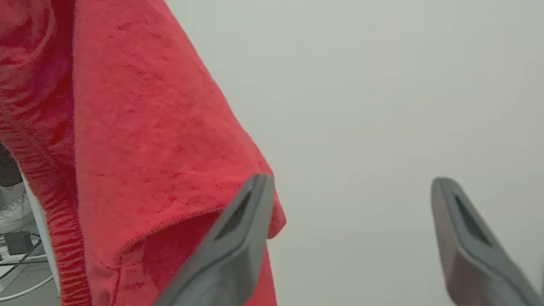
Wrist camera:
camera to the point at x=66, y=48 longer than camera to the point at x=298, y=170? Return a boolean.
false

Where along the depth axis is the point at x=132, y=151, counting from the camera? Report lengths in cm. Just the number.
15.4

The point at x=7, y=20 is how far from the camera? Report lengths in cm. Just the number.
16.2

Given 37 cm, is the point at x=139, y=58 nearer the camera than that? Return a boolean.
true

